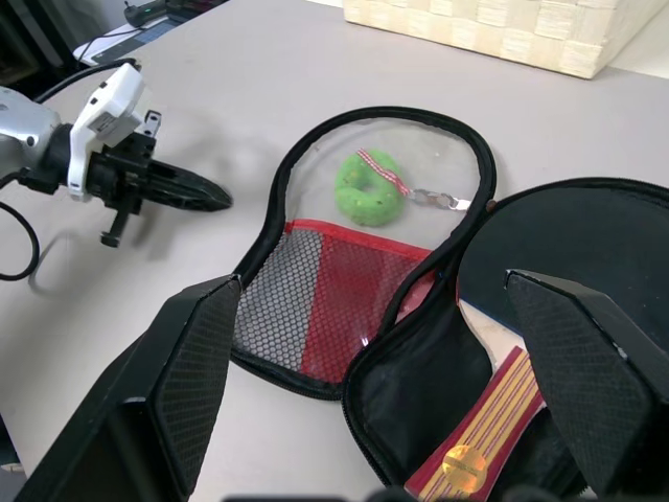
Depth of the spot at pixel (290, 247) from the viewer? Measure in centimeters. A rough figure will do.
Approx. 31 centimetres.
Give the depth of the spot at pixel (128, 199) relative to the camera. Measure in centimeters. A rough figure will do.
Approx. 35 centimetres.
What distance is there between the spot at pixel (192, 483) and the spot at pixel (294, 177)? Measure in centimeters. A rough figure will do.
Approx. 32 centimetres.
